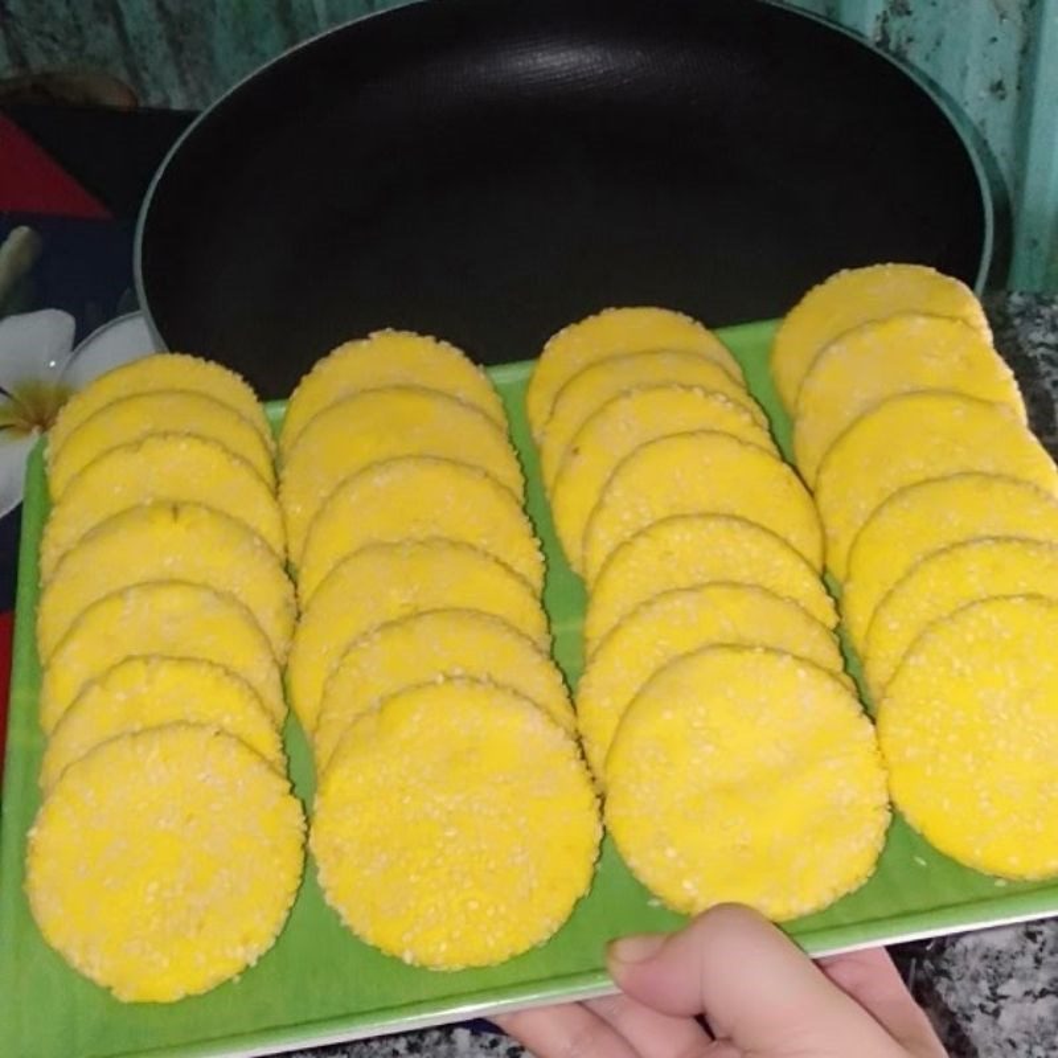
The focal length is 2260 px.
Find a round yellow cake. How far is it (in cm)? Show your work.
Pixel: (455, 825)
Endpoints: (384, 950), (527, 701)
Span in the image = sqrt((527 - 384)^2 + (950 - 701)^2) = 287 px
Actual span: about 6.7 cm
Depth = focal length * actual span / span in the image = 2260 * 6.7 / 287 = 52.8 cm
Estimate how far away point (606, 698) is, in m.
0.55
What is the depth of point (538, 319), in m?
0.74
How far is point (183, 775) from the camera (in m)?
0.53
